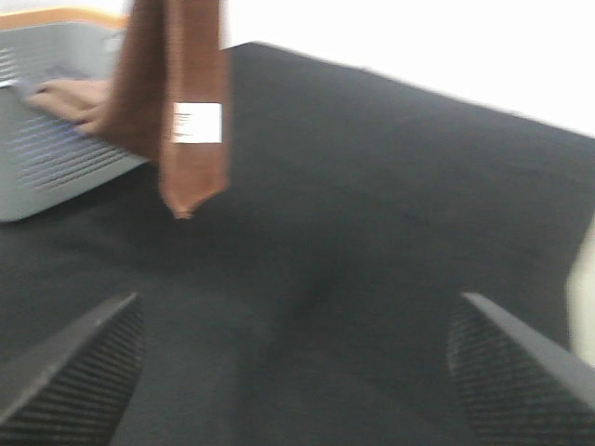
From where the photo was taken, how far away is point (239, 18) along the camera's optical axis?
1094 mm

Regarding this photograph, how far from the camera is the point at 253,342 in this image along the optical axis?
1.469ft

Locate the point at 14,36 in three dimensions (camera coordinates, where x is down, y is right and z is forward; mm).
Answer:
(-219, -364, 603)

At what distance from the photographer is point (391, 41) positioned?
0.96 metres

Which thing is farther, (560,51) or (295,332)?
(560,51)

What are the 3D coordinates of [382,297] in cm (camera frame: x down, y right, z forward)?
(10.0, 9.3, 51.3)

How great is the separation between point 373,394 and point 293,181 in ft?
1.04

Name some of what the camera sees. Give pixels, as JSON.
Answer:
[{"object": "hanging towel", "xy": [191, 93]}]

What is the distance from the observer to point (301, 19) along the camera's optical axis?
102.6cm

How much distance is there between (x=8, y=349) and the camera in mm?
411

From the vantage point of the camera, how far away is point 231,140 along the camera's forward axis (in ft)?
2.34

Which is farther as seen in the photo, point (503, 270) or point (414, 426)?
point (503, 270)

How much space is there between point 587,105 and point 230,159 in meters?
0.67

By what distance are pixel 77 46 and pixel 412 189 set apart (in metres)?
0.52

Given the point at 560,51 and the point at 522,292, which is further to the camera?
the point at 560,51

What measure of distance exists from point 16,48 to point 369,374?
59.0 centimetres

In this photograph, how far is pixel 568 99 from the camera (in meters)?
0.87

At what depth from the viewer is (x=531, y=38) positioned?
33.21 inches
